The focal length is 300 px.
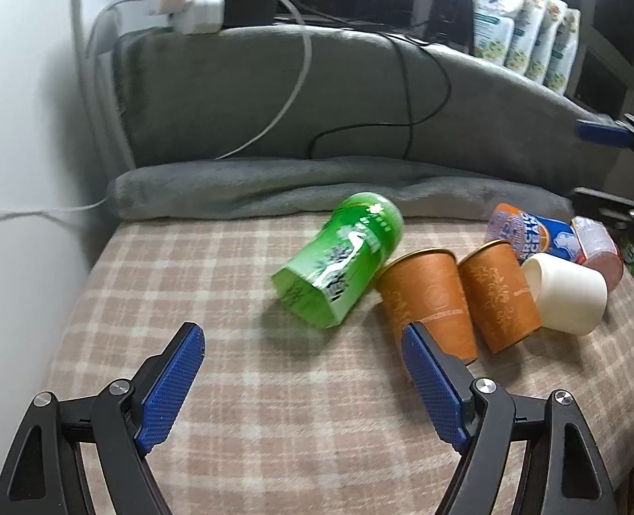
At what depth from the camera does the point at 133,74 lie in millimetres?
226

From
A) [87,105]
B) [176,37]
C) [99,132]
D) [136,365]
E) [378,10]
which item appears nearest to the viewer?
[136,365]

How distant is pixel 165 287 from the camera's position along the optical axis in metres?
0.241

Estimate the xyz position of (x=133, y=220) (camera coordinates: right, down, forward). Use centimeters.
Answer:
(-21.0, -4.1, 29.3)

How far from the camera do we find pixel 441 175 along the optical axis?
0.340 metres

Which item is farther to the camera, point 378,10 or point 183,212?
point 378,10

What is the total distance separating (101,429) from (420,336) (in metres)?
0.105

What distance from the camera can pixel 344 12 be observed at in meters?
0.758

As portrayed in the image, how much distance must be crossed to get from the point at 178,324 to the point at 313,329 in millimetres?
109

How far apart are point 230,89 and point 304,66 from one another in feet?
0.259

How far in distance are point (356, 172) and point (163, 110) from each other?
0.754 ft

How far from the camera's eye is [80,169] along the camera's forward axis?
0.849ft

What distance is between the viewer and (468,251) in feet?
1.039

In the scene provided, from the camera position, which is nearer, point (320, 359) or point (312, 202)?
point (320, 359)

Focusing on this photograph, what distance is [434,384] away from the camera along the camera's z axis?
83mm

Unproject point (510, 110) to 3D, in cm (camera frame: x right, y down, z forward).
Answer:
(25.1, -18.4, 28.8)

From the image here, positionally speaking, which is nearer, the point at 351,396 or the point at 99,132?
the point at 351,396

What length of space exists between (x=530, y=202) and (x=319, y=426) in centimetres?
39.2

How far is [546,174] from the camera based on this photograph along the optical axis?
0.357 metres

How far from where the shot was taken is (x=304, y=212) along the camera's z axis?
0.326m

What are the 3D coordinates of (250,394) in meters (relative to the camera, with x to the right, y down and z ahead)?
(-0.045, 0.095, 0.187)

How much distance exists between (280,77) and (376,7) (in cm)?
86.8

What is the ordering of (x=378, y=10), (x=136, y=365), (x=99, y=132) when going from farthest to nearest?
(x=378, y=10)
(x=99, y=132)
(x=136, y=365)
